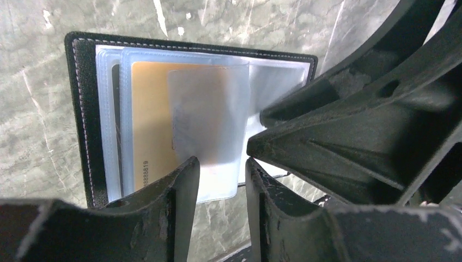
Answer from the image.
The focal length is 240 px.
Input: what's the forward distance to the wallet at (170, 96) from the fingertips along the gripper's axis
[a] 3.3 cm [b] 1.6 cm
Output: b
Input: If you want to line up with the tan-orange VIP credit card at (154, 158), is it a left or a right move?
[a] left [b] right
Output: a
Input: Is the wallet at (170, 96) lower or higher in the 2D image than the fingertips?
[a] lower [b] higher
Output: b
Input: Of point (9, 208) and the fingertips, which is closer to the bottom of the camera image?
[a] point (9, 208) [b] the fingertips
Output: a
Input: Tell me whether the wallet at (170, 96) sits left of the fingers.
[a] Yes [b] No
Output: a
